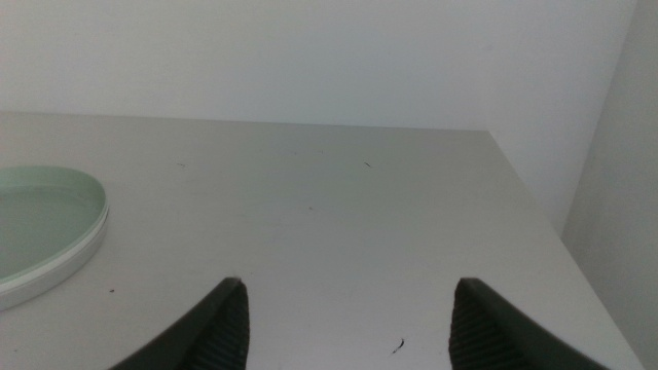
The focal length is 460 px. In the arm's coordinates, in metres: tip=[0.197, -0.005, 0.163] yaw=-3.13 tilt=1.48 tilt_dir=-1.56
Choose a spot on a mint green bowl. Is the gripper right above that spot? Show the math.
Mint green bowl: pixel (53, 201)
Going straight down, the gripper lands: below the image
Offset right in the image ≈ -0.272 m
Offset up in the image ≈ 0.302 m
Image right, in the arm's axes = (cos(yaw), sin(yaw)) = (cos(-3.13), sin(-3.13)) = (-1.000, -0.012)
Image up, in the arm's axes = (-sin(yaw), cos(yaw)) = (0.012, -1.000)
Move = offset right · image right + offset up · image up = -0.272 · (-1.000, -0.012) + 0.302 · (0.012, -1.000) = (0.276, -0.299) m
Target = tip + move = (0.197, -0.005) + (0.276, -0.299) = (0.473, -0.304) m
Distance to move = √(0.276² + (-0.299)²) = 0.407 m
Lined up (within 0.02 m)? 0.407 ≥ 0.02, so no
